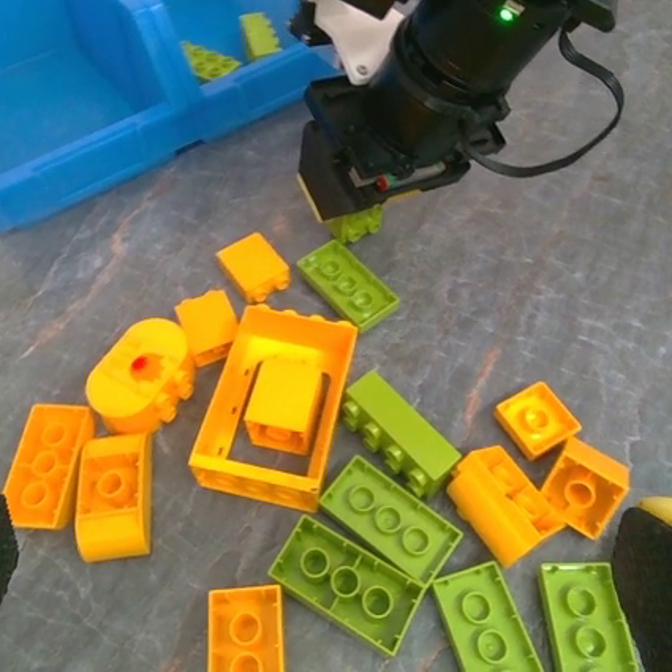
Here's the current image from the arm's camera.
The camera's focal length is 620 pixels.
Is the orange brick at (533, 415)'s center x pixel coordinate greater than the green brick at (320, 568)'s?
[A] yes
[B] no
[A] yes
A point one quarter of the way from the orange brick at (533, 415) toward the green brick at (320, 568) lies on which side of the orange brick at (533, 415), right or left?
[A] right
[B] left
[B] left
